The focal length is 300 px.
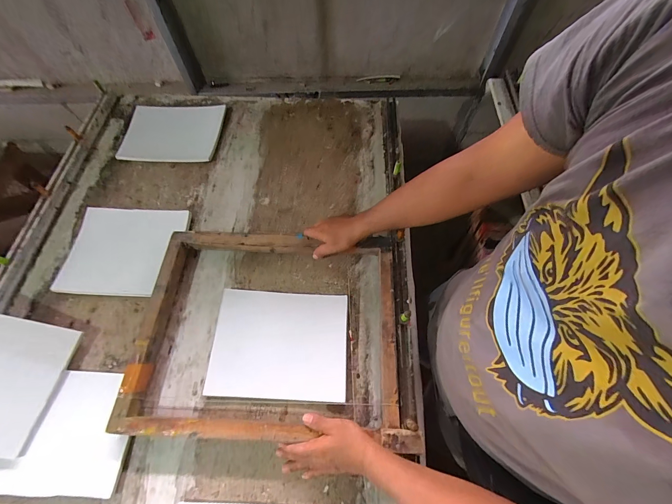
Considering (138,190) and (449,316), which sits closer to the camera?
(449,316)

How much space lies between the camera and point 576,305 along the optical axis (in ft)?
0.772

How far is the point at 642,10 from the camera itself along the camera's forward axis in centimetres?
19.4

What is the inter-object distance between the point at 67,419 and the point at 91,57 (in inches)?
50.51

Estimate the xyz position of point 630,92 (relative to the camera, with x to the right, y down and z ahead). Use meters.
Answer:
(0.201, -0.109, 0.203)

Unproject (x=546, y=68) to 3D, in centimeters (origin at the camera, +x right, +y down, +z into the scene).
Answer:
(19.4, -16.9, 27.3)

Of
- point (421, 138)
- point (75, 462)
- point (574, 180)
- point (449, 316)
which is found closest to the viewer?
point (574, 180)

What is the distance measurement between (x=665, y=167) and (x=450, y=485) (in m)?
0.395

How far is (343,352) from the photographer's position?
0.600 m

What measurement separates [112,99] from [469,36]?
1.211m

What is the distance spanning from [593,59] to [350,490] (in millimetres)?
641

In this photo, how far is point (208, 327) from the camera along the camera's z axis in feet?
2.025

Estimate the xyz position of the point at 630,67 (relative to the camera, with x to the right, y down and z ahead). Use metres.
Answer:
(0.199, -0.125, 0.201)

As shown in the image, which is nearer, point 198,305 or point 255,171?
point 198,305

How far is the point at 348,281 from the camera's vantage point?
67.1 centimetres

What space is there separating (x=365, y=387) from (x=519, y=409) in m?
0.337

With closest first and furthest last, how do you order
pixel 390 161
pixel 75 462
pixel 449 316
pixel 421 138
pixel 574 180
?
pixel 574 180 < pixel 449 316 < pixel 75 462 < pixel 390 161 < pixel 421 138

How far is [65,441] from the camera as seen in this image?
20.65 inches

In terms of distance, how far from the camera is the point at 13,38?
3.447 ft

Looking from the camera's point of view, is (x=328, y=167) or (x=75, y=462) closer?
(x=75, y=462)

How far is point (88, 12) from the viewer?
1.008m

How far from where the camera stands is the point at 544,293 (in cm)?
27.2

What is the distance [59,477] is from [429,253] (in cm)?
161.0
